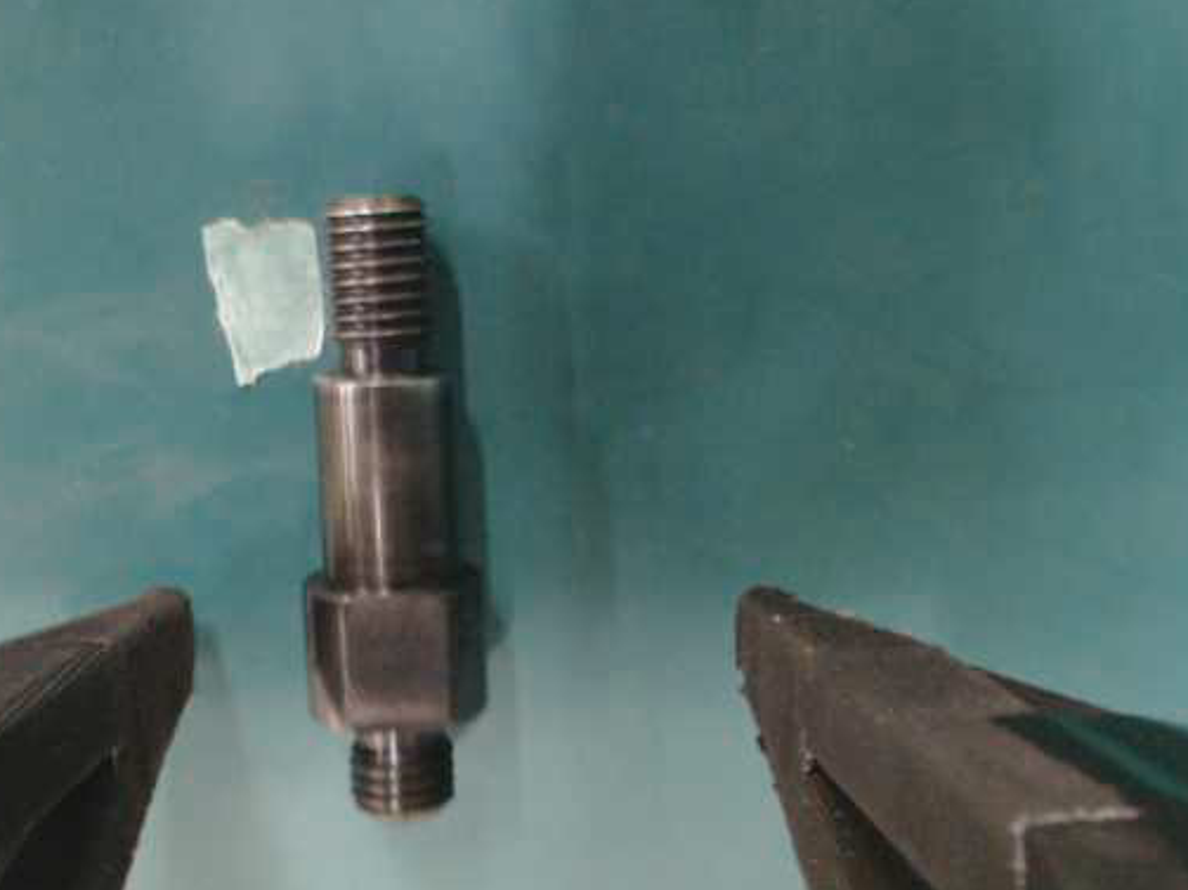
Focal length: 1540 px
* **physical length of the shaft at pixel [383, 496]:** 6.2 cm
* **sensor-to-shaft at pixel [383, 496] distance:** 14.9 cm
